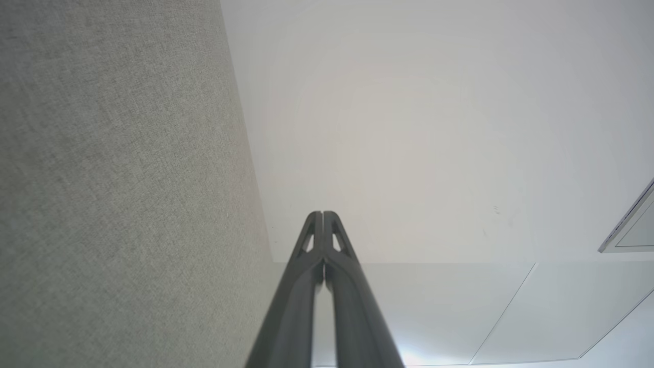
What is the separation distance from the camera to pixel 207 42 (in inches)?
10.47

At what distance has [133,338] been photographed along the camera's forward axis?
0.543 feet

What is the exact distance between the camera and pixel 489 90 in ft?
1.578

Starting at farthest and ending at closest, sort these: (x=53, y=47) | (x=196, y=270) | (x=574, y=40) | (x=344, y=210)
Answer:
(x=344, y=210) > (x=574, y=40) > (x=196, y=270) > (x=53, y=47)

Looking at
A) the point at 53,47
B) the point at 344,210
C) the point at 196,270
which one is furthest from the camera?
the point at 344,210

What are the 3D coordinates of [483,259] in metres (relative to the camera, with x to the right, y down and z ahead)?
(0.455, 0.236, 0.712)

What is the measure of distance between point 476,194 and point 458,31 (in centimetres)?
37.0

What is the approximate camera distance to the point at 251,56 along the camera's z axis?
512 mm

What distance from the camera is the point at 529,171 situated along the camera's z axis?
56.1cm

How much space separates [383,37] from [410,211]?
416 millimetres

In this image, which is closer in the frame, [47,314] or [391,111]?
[47,314]

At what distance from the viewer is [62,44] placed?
118 millimetres

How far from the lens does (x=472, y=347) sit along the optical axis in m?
0.981

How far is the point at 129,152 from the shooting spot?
0.161m

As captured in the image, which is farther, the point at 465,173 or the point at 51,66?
the point at 465,173

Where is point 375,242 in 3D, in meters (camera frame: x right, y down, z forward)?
(0.144, 0.186, 0.725)

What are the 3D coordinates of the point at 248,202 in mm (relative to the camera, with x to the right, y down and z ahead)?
(-113, 36, 368)

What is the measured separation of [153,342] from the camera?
0.182 m

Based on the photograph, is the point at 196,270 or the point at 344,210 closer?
the point at 196,270

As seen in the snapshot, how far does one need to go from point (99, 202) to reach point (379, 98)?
490 millimetres

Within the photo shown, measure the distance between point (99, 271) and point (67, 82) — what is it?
106 mm

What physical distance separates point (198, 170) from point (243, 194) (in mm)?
116

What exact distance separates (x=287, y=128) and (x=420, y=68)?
306 millimetres
